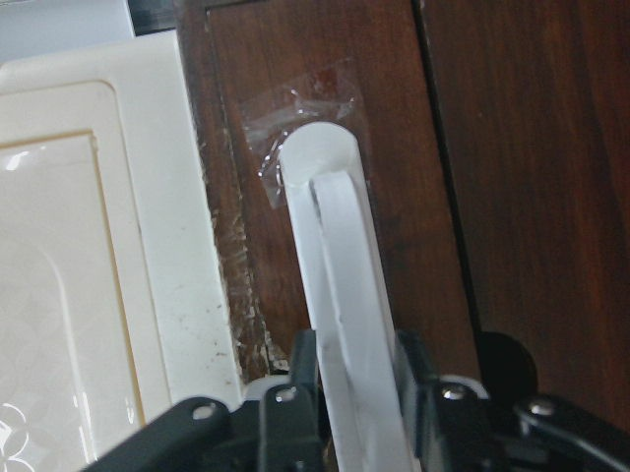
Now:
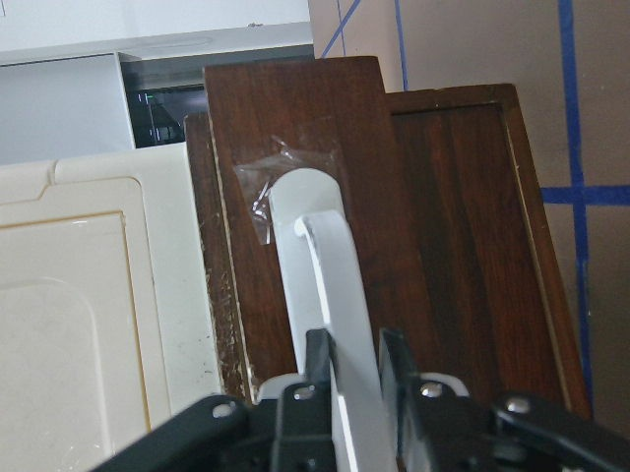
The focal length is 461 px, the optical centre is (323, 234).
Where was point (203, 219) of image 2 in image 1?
[204, 139]
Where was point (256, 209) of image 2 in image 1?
moved
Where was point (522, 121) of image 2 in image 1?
out of view
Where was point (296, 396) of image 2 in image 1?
on the gripper
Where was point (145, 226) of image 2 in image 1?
[124, 152]
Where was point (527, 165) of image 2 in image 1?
out of view
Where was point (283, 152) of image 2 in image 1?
moved
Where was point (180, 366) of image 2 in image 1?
[182, 346]
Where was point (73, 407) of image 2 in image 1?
[43, 400]
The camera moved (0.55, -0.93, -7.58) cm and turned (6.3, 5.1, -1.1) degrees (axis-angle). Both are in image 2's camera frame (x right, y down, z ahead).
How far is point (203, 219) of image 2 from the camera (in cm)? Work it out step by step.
Same point in image 1: (204, 139)
Lens distortion: small
With the camera's turn undone = (204, 139) rotated by (-6.3, -5.1, 1.1) degrees = (163, 186)
Disparity in x = 163 - 203 = -40 px
Pixels from centre = 163 - 323 = -160 px
Depth = (focal length * move right - pixels from centre * move ahead) / disparity = (461 * 0.55 - (-160) * (-7.58)) / (-40) = (253.55 - 1212.8) / (-40) = -959.25 / (-40) = 24.0 cm
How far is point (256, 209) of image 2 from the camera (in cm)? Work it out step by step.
Same point in image 1: it moved, so can't triangulate
Depth: about 20.1 cm
